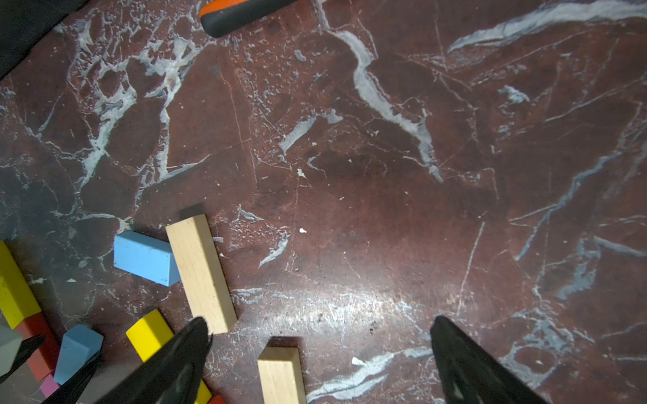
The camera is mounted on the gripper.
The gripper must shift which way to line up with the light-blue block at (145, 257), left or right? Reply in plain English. Left, judging by the image.
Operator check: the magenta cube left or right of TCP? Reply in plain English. Left!
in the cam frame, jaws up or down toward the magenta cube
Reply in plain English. That's a move down.
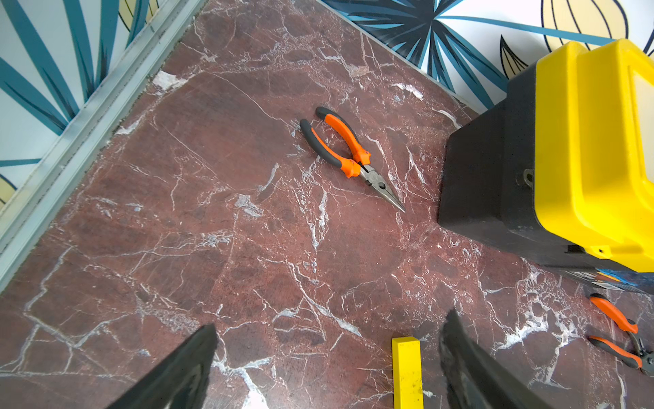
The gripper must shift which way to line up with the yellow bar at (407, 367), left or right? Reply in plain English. Right, judging by the image.
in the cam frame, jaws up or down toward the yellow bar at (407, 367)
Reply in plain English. That's a move down.
